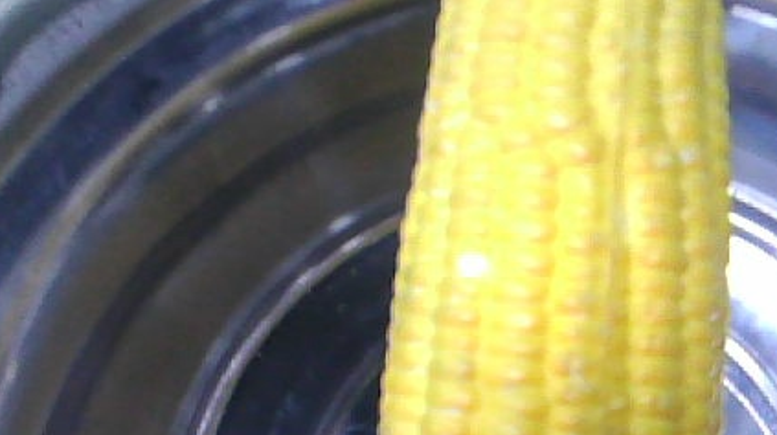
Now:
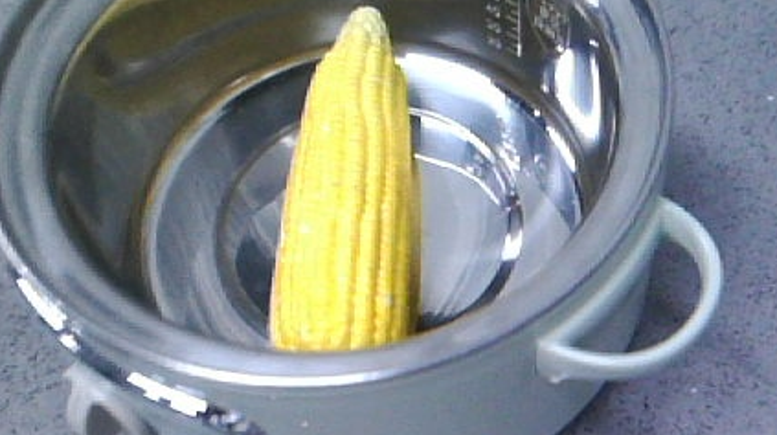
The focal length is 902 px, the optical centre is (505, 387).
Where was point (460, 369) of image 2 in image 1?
out of view
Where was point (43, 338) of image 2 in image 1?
out of view
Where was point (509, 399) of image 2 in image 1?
out of view
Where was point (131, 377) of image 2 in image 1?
out of view
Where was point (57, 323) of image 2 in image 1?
out of view
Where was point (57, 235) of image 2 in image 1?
out of view
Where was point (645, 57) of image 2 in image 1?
out of view
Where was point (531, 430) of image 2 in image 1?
out of view
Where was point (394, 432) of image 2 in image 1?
out of view
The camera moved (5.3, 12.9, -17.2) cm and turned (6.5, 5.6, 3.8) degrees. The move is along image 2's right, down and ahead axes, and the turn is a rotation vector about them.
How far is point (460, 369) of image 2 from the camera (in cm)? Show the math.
In image 1: out of view, so can't triangulate
Depth ≈ 27.2 cm
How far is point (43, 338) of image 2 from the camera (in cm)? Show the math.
In image 1: out of view, so can't triangulate
Depth ≈ 42.6 cm
